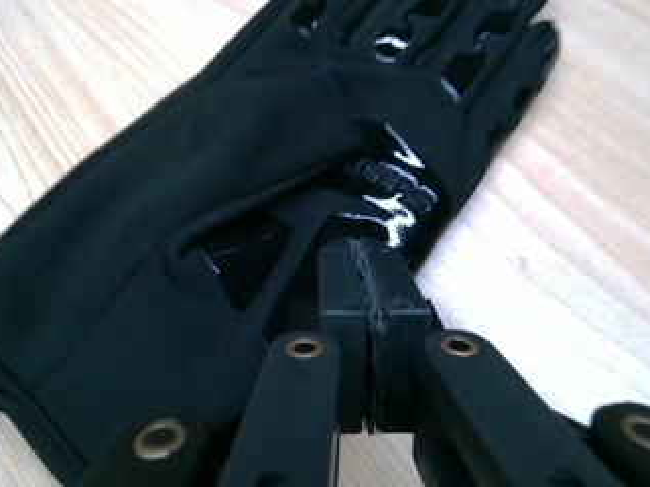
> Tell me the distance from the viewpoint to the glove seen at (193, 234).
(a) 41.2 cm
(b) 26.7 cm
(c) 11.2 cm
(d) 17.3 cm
(c)
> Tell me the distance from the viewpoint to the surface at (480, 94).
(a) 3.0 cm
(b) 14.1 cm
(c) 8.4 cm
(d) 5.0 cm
(b)
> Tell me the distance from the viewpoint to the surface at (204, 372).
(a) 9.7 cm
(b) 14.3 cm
(a)
